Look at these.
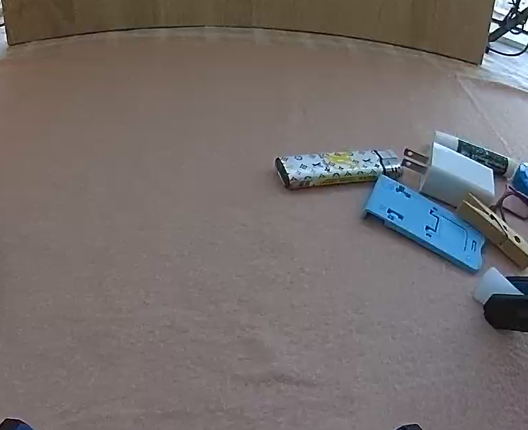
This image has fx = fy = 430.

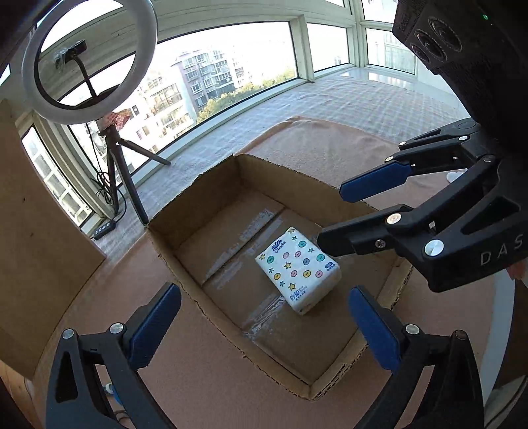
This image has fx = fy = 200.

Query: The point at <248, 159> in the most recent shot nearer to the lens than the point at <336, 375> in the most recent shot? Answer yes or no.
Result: No.
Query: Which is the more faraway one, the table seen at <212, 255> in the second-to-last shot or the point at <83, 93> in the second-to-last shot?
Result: point at <83, 93> in the second-to-last shot
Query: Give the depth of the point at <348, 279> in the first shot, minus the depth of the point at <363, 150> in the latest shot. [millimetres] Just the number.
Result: -123
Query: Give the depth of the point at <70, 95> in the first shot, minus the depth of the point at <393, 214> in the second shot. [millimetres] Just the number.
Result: 238
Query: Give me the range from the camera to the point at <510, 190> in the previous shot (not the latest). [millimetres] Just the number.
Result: 284
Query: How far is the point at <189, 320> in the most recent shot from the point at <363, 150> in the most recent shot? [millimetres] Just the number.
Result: 394
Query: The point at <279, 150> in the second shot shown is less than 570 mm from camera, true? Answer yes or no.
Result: Yes.
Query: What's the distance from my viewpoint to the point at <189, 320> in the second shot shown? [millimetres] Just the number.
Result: 207
